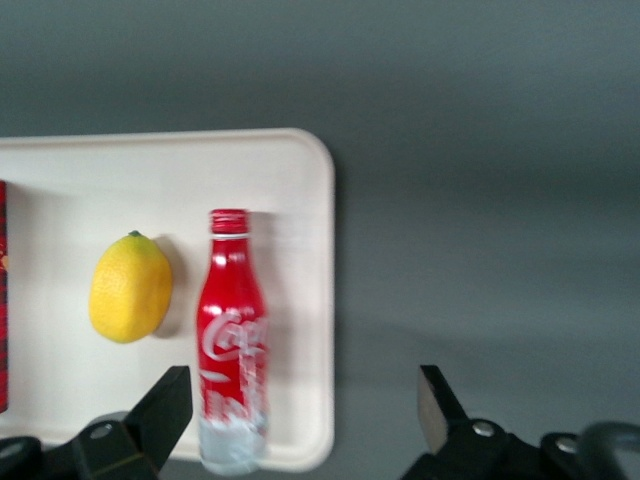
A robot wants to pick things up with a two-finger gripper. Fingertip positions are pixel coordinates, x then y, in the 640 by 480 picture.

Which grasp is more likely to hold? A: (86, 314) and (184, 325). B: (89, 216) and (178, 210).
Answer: A

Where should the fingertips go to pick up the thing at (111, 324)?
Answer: [[109, 241], [169, 327]]

